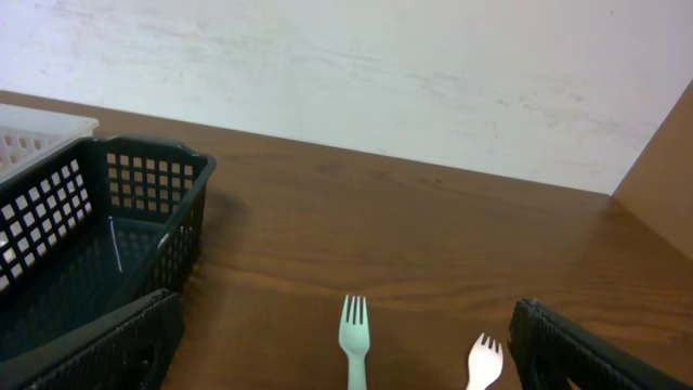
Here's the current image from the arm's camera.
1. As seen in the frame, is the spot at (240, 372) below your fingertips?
yes
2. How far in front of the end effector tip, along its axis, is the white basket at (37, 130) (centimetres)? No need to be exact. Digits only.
26
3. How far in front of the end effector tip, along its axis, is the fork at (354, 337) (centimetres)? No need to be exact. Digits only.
14
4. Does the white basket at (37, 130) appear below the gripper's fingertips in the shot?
no
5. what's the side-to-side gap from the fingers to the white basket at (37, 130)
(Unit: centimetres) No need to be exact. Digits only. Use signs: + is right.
-30
